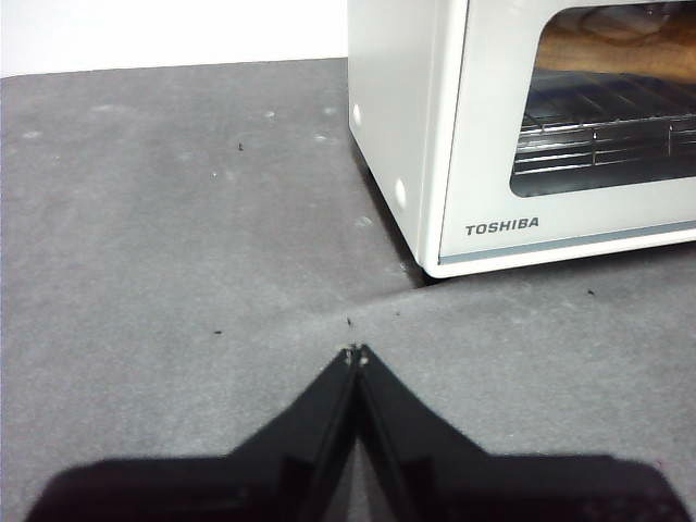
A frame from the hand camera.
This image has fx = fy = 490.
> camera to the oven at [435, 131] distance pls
Approximately 22.1 cm.
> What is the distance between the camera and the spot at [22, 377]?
Approximately 25.2 cm.
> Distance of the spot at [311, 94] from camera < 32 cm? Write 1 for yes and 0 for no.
0
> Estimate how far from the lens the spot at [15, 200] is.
Approximately 39.1 cm.
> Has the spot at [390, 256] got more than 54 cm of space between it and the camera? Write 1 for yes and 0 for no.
0
